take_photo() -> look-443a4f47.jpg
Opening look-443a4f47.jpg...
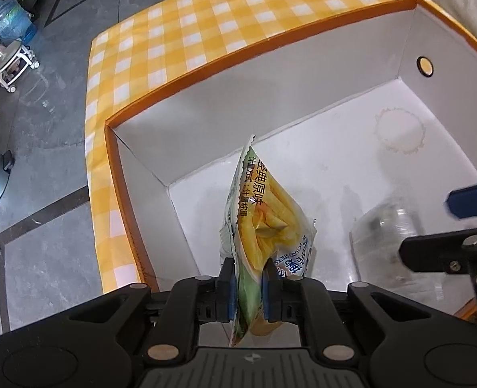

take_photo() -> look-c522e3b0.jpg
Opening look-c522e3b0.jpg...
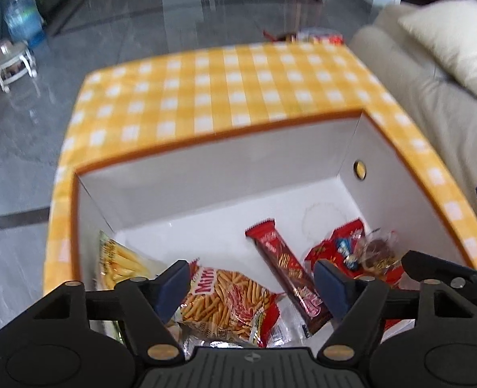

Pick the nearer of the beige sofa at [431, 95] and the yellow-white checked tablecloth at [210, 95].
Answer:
The yellow-white checked tablecloth
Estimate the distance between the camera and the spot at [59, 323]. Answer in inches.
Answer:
Roughly 2.5 in
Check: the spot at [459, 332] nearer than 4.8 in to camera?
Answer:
Yes
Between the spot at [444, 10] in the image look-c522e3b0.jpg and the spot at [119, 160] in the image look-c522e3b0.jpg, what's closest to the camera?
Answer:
The spot at [119, 160] in the image look-c522e3b0.jpg
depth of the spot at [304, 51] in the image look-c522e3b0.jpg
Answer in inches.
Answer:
Roughly 22.1 in
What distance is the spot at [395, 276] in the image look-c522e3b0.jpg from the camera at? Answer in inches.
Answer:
Roughly 9.2 in
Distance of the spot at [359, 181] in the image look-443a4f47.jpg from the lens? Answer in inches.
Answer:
Roughly 9.9 in
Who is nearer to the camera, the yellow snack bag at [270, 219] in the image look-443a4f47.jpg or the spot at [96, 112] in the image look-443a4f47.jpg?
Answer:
The yellow snack bag at [270, 219] in the image look-443a4f47.jpg
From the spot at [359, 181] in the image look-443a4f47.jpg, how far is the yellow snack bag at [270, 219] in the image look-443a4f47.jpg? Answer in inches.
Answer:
Roughly 5.8 in
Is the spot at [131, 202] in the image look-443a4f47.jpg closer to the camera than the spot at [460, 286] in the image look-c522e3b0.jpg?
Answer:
No
